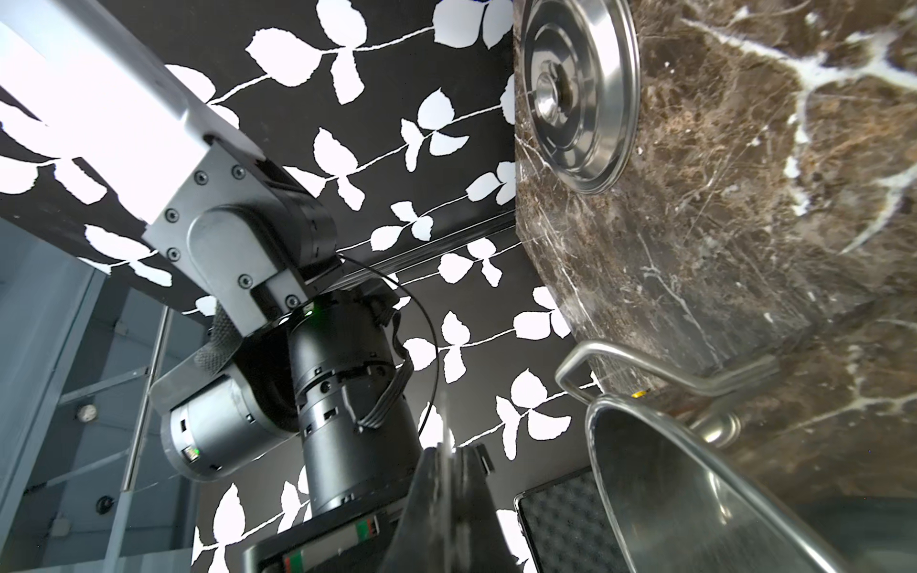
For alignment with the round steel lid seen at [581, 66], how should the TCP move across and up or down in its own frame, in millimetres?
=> In the end effector's frame, pointing the fingers straight at the round steel lid seen at [581, 66] calls for a shift of 143 mm right and 123 mm up.
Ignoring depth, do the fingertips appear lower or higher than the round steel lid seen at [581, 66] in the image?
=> In the image, the fingertips appear lower than the round steel lid seen at [581, 66].
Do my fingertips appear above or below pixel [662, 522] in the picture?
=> The fingertips appear above pixel [662, 522] in the picture.
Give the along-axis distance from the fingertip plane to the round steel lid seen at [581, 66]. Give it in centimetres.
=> The round steel lid seen at [581, 66] is 35.1 cm ahead.
